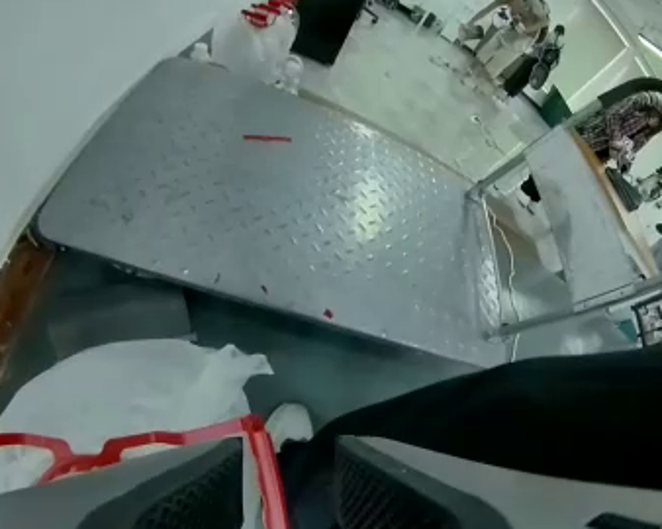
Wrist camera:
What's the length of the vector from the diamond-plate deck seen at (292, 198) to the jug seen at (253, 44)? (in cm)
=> about 88.4cm
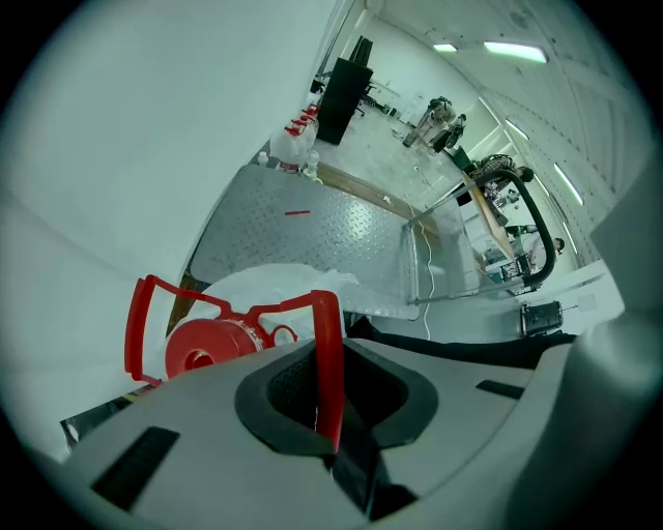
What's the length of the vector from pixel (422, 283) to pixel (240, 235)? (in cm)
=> about 126.1cm
